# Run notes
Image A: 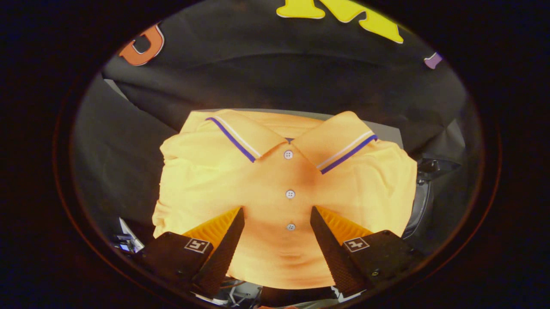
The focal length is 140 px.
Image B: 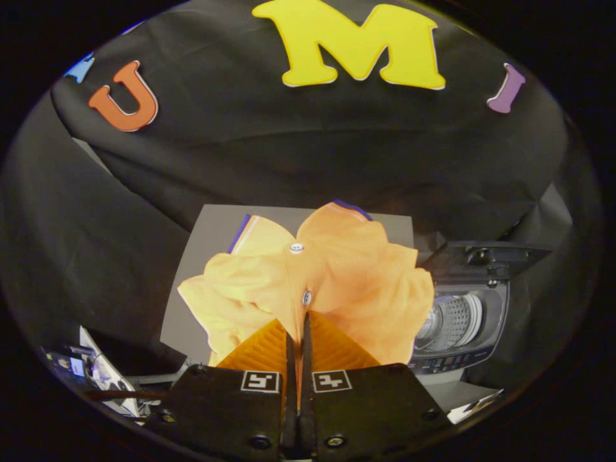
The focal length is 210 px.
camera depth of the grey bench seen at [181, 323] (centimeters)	24.3
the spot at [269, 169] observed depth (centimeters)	69.4
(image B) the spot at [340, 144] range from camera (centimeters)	55.8
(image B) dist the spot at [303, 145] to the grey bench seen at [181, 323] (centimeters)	59.3
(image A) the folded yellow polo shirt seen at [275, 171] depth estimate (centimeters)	14.8
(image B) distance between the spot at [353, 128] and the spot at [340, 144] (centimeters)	8.2
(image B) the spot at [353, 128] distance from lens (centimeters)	48.5
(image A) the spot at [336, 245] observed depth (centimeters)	6.8
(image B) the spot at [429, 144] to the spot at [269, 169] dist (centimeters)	55.2
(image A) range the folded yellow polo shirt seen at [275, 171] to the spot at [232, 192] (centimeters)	5.5
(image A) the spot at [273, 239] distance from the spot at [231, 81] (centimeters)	61.4
